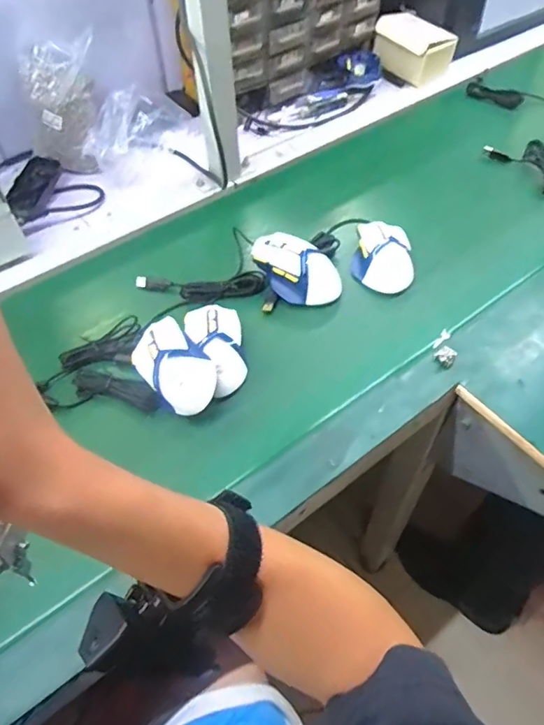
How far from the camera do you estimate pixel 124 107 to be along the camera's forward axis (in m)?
0.841

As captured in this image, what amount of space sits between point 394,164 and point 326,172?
0.364 feet

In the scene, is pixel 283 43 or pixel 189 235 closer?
pixel 189 235

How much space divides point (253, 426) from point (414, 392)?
7.09 inches

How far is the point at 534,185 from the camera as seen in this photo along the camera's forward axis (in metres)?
0.814

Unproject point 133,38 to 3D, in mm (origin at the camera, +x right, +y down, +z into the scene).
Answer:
(-273, -640, 1025)

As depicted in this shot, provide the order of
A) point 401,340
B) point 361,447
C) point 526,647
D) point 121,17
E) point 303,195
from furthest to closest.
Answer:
1. point 526,647
2. point 121,17
3. point 303,195
4. point 401,340
5. point 361,447

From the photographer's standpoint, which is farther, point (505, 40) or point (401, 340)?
point (505, 40)

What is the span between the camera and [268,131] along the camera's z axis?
36.85 inches

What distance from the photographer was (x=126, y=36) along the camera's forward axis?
1.023 metres

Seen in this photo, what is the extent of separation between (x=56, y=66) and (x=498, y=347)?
798mm

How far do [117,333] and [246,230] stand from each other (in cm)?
27.6

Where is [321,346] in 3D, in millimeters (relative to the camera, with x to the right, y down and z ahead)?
(61, -20, 633)

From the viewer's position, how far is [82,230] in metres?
0.810

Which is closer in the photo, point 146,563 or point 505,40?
point 146,563

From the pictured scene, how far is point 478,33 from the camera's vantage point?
42.72 inches

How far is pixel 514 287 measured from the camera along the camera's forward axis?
2.212 feet

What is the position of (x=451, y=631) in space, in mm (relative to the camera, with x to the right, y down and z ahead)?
(401, 603, 1162)

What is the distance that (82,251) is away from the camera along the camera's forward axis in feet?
2.604

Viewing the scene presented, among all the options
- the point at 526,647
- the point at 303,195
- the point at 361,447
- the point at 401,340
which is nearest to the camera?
the point at 361,447

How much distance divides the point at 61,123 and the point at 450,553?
3.511 ft

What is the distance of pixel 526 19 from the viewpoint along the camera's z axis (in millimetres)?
1158

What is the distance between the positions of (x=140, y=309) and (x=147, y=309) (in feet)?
0.033
